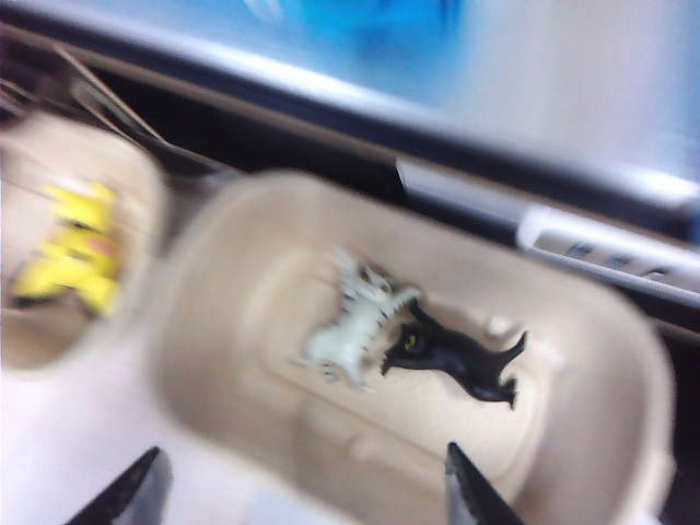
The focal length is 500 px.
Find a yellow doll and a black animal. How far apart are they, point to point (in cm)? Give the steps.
Yellow doll: at (71, 254), depth: about 24.4 cm
Black animal: at (453, 351), depth: about 21.1 cm
Offset in the image plane: about 18.5 cm
Depth offset = 24.4 - 21.1 = 3.3 cm
Straight-line distance = sqrt(offset in the image plane^2 + depth offset^2) = sqrt(18.5^2 + 3.3^2) = 18.8 cm
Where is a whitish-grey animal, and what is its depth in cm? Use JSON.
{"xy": [352, 323], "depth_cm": 23.3}
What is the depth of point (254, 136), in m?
0.222
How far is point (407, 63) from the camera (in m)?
0.128
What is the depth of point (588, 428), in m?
0.191
